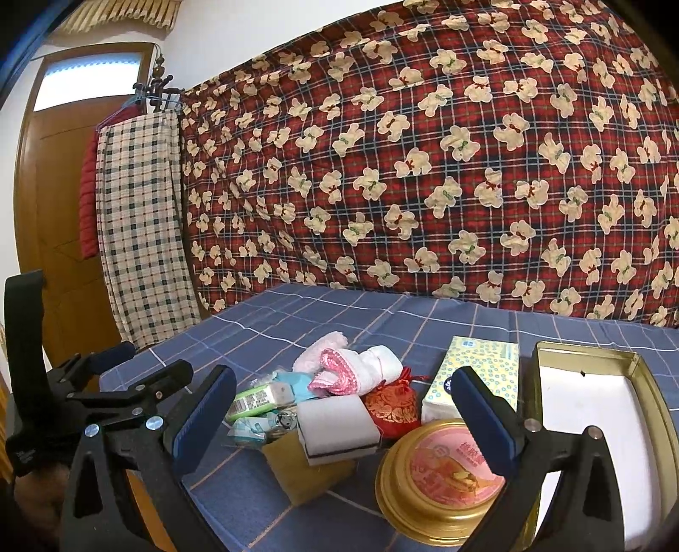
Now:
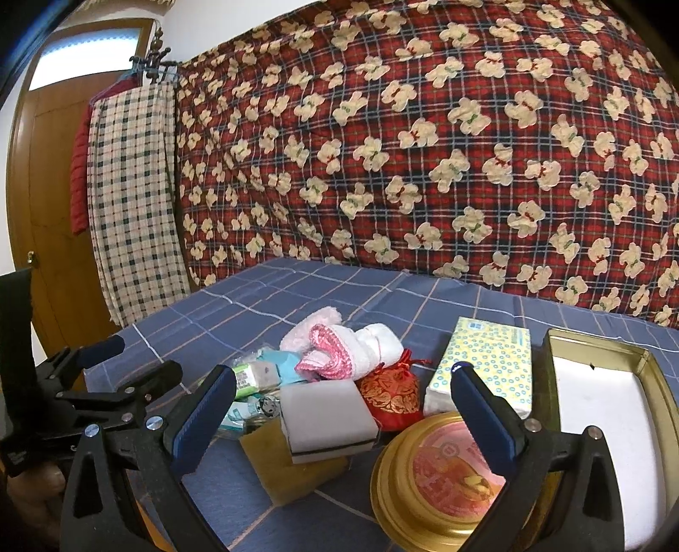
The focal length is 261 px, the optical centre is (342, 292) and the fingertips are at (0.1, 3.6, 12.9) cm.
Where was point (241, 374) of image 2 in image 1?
[261, 393]
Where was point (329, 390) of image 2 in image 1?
[338, 403]
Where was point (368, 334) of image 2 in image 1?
[371, 356]
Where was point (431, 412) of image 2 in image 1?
[427, 421]
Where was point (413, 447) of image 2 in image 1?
[410, 449]
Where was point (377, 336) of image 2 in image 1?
[378, 357]
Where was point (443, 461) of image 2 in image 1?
[435, 460]
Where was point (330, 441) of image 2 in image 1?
[341, 445]
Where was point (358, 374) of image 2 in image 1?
[362, 390]
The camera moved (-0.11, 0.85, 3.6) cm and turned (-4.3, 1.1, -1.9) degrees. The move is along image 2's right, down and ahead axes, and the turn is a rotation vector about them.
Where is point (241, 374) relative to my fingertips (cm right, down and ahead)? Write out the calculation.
Same point in image 1: (261, 393)
Lens distortion: small
Without the rotation = (261, 393) rotated by (4.3, -1.1, 1.9) degrees = (255, 369)
Disparity in x = 255 − 241 = 14 px
Pixels from centre = 255 − 342 = -87 px
Depth = (focal length × move right − pixels from centre × move ahead) ÷ disparity = (261 × (-0.11) − (-87) × 3.6) ÷ 14 = (-28.71 − (-313.2)) ÷ 14 = 284.49 ÷ 14 = 20.3 cm
Right of the camera ≈ -8.6 cm
Down from the camera ≈ 7.0 cm
From the fingertips = (right, down, depth) − fingertips = (-8.6, 7.0, 20.3) − (0.1, 3.6, 12.9) = (-8.7, 3.4, 7.4) cm
Between the fingers? no
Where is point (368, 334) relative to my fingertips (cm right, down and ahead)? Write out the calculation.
Same point in image 1: (371, 356)
Lens distortion: small
Without the rotation = (371, 356) rotated by (4.3, -1.1, 1.9) degrees = (364, 336)
Disparity in x = 364 − 368 = -4 px, too small to triangulate
Estimated depth ≈ 24.7 cm
Right of the camera = (x − centre x) × depth ÷ focal length = (368 − 342) × 24.7 ÷ 261 = 2.5 cm
Down from the camera = (y − centre y) × depth ÷ focal length = (334 − 292) × 24.7 ÷ 261 = 4.0 cm
From the fingertips = (right, down, depth) − fingertips = (2.5, 4.0, 24.7) − (0.1, 3.6, 12.9) = (2.4, 0.4, 11.8) cm
Between the fingers? no
